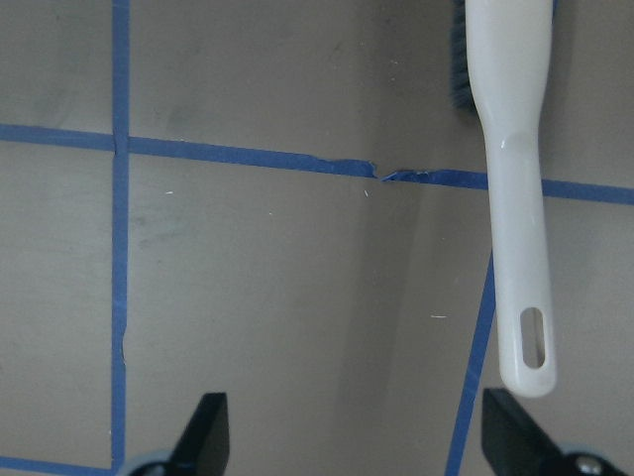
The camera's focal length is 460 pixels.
The picture puts pixel (583, 99) at a depth of 26.4 centimetres.
The picture puts pixel (48, 290) at a depth of 30.2 centimetres.
The picture puts pixel (492, 26) at a depth of 20.8 centimetres.
The picture puts pixel (474, 85) at a depth of 21.9 centimetres.
